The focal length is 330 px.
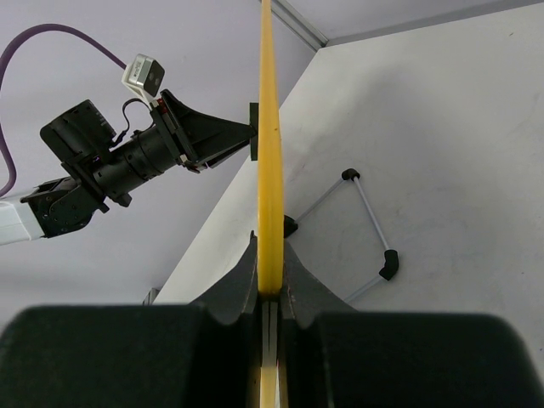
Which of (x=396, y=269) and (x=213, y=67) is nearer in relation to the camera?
(x=396, y=269)

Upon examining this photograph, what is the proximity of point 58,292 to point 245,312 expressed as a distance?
0.895 metres

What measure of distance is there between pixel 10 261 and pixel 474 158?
2.921ft

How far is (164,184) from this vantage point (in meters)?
0.764

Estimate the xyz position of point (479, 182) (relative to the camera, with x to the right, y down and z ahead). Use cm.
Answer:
(15.7, -2.0, 24.9)

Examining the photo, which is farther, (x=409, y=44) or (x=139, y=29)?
(x=139, y=29)

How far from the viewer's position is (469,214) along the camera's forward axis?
9.58 inches

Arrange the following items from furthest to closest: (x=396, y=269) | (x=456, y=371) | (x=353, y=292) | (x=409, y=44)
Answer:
(x=409, y=44)
(x=353, y=292)
(x=396, y=269)
(x=456, y=371)

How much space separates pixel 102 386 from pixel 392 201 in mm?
315

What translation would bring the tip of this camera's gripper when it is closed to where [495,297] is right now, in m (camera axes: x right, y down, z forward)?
(0.139, 0.037, 0.053)

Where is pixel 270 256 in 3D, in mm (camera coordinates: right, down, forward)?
(-1, 13, 93)

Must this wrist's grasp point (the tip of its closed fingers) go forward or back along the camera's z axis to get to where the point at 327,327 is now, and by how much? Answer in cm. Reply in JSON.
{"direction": "back", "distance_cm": 11.8}

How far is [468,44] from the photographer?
13.16 inches

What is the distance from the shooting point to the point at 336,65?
588 mm

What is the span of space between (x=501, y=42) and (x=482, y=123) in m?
0.092

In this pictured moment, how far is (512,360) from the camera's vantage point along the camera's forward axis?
1.18 inches

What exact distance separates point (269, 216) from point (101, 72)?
2.310 ft

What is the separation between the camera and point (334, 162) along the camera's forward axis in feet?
1.423

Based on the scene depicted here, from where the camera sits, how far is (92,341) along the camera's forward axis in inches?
1.22

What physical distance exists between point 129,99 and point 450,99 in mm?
588

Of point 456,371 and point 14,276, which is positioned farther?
point 14,276

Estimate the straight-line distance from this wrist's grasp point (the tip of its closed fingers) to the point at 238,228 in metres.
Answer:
0.445

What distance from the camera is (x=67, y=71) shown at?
2.077 ft

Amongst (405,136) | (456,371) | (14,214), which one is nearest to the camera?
(456,371)

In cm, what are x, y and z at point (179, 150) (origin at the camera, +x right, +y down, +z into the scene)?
(-11.4, -7.0, 40.4)

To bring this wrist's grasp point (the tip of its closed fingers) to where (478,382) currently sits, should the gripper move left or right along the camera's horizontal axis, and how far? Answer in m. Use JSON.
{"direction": "right", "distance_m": 0.019}

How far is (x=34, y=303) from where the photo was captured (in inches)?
30.59
